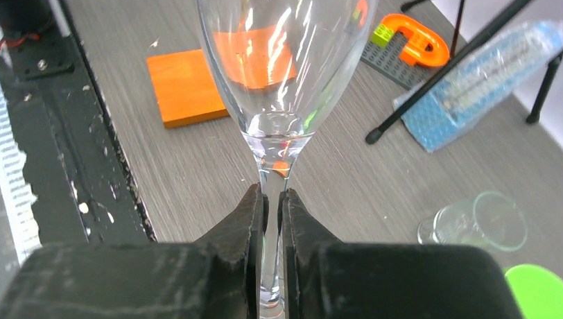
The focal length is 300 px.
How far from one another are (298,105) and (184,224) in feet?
1.035

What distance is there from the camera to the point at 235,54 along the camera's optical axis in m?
0.099

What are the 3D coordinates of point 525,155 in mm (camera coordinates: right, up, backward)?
(443, 7, -541)

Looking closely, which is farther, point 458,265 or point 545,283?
point 545,283

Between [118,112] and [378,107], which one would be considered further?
[378,107]

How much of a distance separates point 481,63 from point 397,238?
0.260 metres

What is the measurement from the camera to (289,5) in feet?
0.308

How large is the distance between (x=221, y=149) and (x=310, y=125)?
331 millimetres

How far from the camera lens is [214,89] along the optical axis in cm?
44.1

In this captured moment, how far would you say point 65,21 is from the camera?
0.463 meters

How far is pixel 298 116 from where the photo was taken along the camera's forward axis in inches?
4.18

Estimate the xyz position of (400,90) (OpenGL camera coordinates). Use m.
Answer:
(0.216, 0.126, -0.545)

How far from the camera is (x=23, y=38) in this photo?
1.386 feet

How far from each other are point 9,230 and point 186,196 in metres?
0.194

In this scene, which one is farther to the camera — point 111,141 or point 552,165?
point 552,165

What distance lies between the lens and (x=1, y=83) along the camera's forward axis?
1.304ft

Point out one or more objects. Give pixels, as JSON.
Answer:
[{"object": "wine glass", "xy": [282, 74]}]

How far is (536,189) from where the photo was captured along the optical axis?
513 mm
